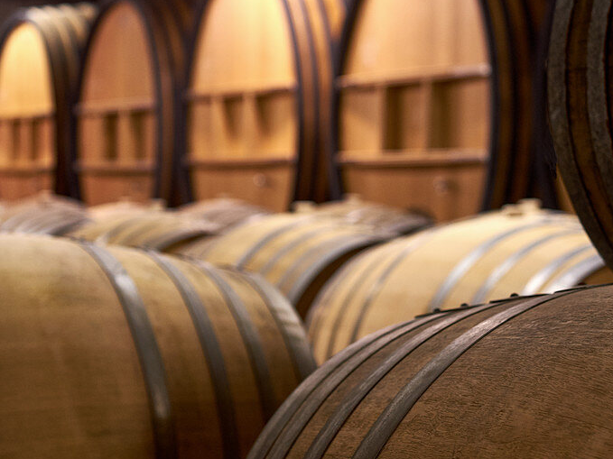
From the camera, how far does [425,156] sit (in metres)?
4.58

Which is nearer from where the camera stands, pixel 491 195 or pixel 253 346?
pixel 253 346

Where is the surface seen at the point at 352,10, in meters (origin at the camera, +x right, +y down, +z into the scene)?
(0.23, -1.09, 5.06)

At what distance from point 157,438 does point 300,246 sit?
5.74 ft

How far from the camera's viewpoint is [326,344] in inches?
107

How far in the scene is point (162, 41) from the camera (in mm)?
6495

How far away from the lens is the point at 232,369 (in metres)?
1.76

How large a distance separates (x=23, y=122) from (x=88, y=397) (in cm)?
717

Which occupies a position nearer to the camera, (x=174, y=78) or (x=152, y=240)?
(x=152, y=240)

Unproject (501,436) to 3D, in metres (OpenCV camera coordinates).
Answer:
(0.18, 0.19, 0.94)

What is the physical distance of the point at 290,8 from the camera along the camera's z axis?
5.38 m

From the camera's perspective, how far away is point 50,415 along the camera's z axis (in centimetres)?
154

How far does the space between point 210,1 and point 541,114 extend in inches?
109

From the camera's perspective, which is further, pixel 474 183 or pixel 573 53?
pixel 474 183

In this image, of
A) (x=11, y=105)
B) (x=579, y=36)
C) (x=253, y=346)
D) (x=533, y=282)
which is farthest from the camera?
(x=11, y=105)

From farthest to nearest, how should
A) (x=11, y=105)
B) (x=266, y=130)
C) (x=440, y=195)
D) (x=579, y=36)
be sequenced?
1. (x=11, y=105)
2. (x=266, y=130)
3. (x=440, y=195)
4. (x=579, y=36)

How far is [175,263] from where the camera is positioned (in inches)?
75.8

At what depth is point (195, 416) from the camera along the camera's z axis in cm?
167

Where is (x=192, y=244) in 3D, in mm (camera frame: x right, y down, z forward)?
(-435, 59, 3922)

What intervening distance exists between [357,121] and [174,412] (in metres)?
3.50

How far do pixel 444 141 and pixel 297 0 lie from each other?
4.36ft

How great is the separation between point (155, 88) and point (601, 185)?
17.1 feet

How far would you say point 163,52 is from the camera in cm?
647
